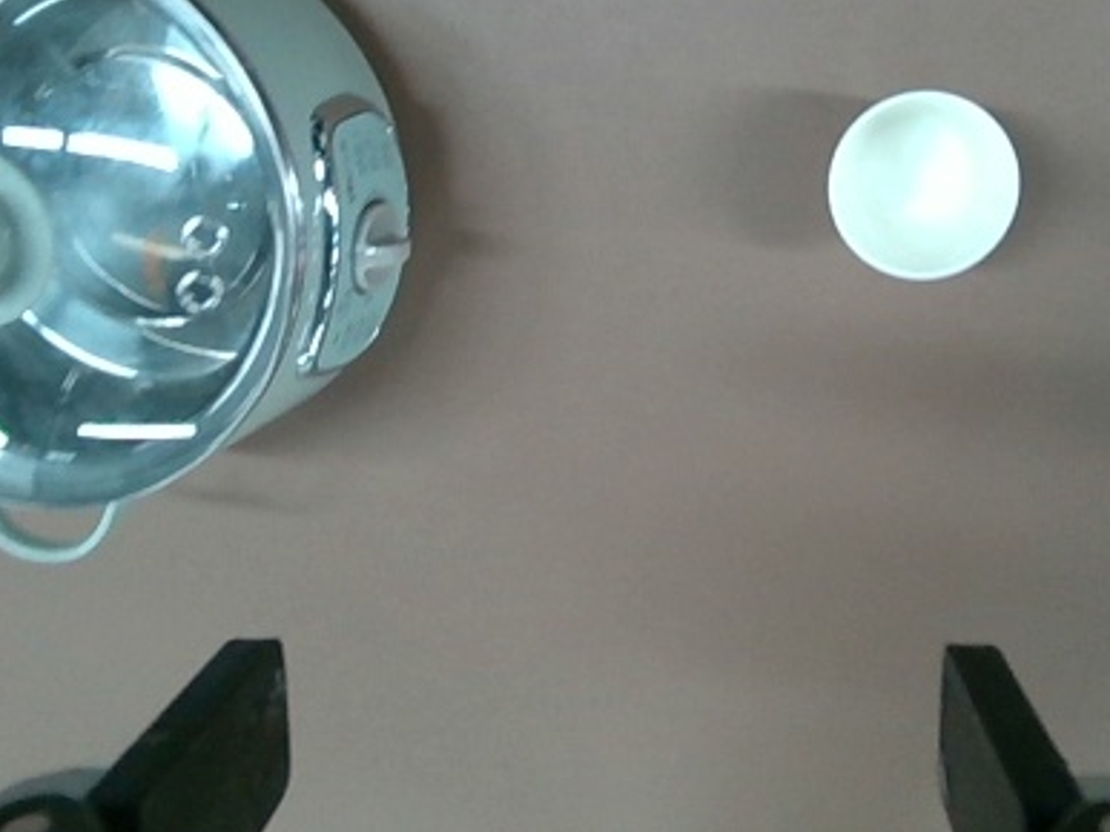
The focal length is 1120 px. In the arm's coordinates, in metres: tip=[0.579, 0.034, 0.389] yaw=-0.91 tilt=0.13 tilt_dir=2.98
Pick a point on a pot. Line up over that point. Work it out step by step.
Pot: at (84, 173)
Where the gripper would land: (737, 269)
Offset right in the image ≈ -0.288 m
Offset up in the image ≈ 0.058 m
Image right, in the arm's axes = (cos(yaw), sin(yaw)) = (cos(-0.91), sin(-0.91)) = (0.614, -0.790)
Image up, in the arm's axes = (-sin(yaw), cos(yaw)) = (0.790, 0.614)
Move = offset right × image right + offset up × image up = -0.288 × (0.614, -0.790) + 0.058 × (0.790, 0.614) = (-0.131, 0.263) m
Goal = tip + move = (0.579, 0.034) + (-0.131, 0.263) = (0.448, 0.297) m
Length of the move = √((-0.131)² + 0.263²) = 0.294 m
Lined up before the move (within 0.02 m)? 0.294 ≥ 0.02, so no
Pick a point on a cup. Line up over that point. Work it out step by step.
Cup: at (925, 164)
Where the gripper would land: (737, 269)
Offset right in the image ≈ 0.084 m
Offset up in the image ≈ 0.054 m
Image right, in the arm's axes = (cos(yaw), sin(yaw)) = (cos(-0.91), sin(-0.91)) = (0.614, -0.790)
Image up, in the arm's axes = (-sin(yaw), cos(yaw)) = (0.790, 0.614)
Move = offset right × image right + offset up × image up = 0.084 × (0.614, -0.790) + 0.054 × (0.790, 0.614) = (0.094, -0.033) m
Goal = tip + move = (0.579, 0.034) + (0.094, -0.033) = (0.673, 0.001) m
Length of the move = √(0.094² + (-0.033)²) = 0.100 m
Lined up before the move (within 0.02 m)? 0.100 ≥ 0.02, so no
